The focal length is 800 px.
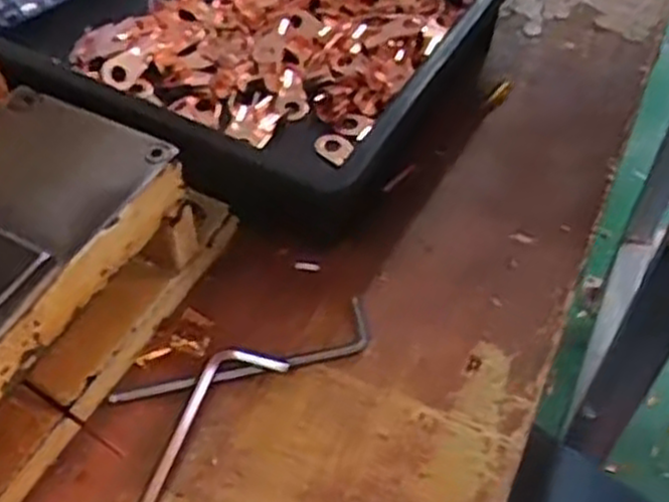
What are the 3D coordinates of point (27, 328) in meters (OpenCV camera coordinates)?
(-0.110, 0.028, 0.290)

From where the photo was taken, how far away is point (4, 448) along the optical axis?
1.071ft

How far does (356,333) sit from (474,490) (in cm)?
9.2

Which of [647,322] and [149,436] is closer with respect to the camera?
[149,436]

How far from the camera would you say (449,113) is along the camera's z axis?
0.451 meters

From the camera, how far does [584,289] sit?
1.152 meters

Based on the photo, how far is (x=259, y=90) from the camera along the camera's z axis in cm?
47.9

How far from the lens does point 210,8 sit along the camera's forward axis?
0.543 meters

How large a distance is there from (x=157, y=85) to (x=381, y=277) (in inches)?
7.78

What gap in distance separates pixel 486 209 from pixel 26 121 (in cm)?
23.7

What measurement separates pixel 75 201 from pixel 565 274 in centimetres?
23.5

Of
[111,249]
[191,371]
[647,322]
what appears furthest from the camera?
[647,322]

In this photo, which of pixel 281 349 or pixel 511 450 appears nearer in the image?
pixel 511 450

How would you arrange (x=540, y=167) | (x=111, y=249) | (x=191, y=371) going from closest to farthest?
(x=111, y=249)
(x=191, y=371)
(x=540, y=167)

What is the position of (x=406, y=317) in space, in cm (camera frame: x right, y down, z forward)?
(3.5, 3.2, 38.7)

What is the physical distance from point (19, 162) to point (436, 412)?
0.672 ft

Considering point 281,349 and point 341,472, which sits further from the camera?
point 281,349

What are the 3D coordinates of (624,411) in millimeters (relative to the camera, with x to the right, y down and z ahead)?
(231, 128, 623)

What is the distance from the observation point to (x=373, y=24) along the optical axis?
51.8 centimetres

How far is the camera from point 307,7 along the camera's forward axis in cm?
53.2

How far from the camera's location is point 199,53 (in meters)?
0.505

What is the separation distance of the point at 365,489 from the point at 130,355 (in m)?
0.123

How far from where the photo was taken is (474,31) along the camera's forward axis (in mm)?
452
